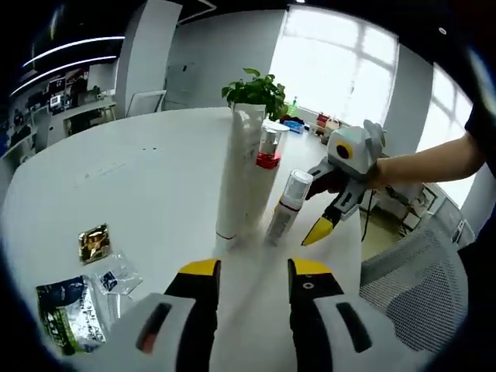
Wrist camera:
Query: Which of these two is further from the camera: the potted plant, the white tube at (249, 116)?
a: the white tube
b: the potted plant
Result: b
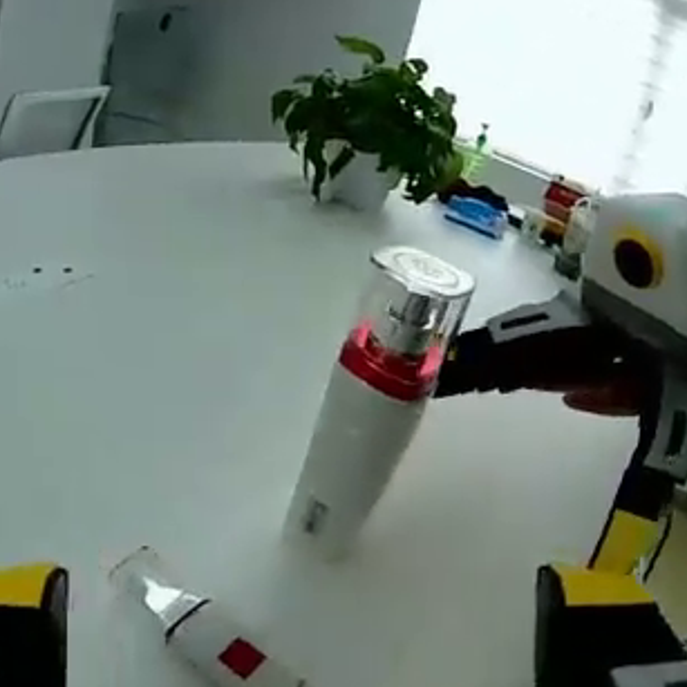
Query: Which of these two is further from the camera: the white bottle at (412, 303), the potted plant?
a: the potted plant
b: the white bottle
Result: a
